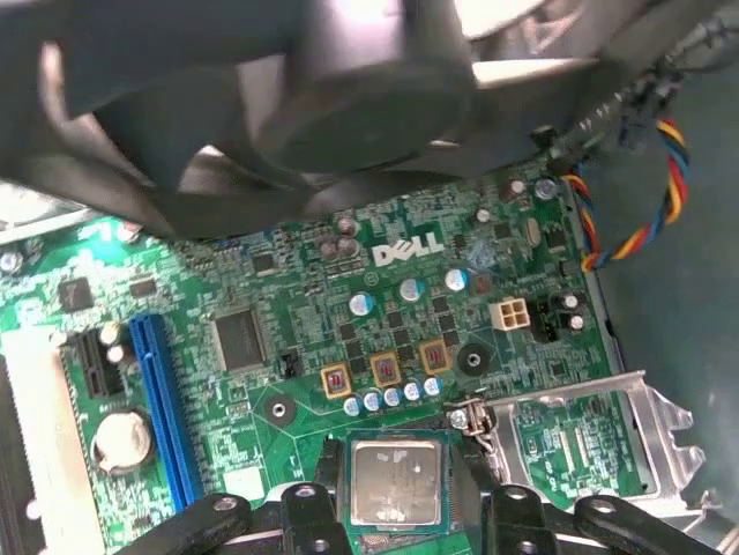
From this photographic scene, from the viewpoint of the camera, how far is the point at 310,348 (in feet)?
0.557

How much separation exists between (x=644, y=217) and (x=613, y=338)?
0.053 meters

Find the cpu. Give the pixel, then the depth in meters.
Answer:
(396,482), 0.161 meters

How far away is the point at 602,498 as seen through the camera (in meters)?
0.106

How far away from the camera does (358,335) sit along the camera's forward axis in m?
0.170

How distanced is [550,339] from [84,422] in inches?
6.81

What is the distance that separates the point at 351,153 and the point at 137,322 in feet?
0.383

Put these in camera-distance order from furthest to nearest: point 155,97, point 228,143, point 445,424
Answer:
point 445,424 > point 228,143 > point 155,97

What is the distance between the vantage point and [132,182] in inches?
3.28

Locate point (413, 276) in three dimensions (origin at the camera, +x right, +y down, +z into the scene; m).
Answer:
(0.016, -0.003, 0.171)

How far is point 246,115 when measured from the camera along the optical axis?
0.235 ft

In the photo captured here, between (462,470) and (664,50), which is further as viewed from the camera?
(462,470)

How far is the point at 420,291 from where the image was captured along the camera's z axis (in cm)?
16.6

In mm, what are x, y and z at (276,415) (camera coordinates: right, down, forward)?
(-34, 49, 169)

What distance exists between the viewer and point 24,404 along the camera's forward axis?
0.153m

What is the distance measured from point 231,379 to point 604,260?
13.0 centimetres

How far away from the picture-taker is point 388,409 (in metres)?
0.169

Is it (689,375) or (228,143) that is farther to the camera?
(689,375)
